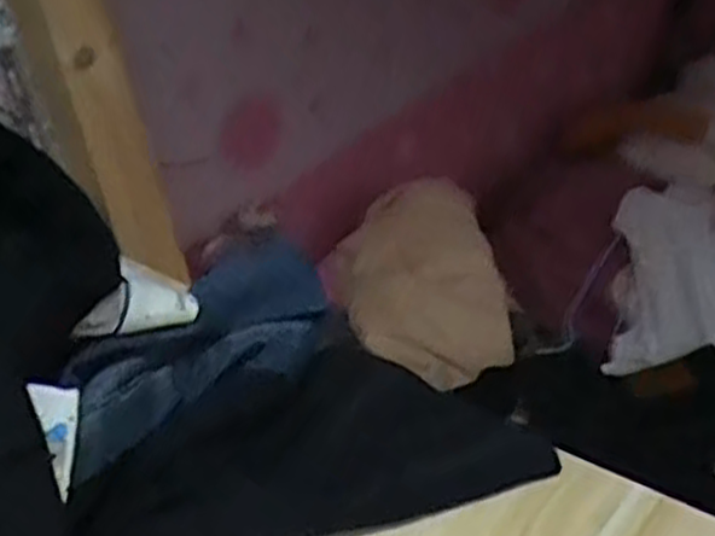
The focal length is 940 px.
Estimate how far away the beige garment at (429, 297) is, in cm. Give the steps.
Edge pixels: (381, 195), (455, 389)
Actual size ≈ 21.6 cm
Apparent size = √((455 − 381)² + (389 − 195)²) = 208 px
Distance from the camera = focal length × actual size / apparent size = 940 × 21.6 / 208 = 97.6 cm
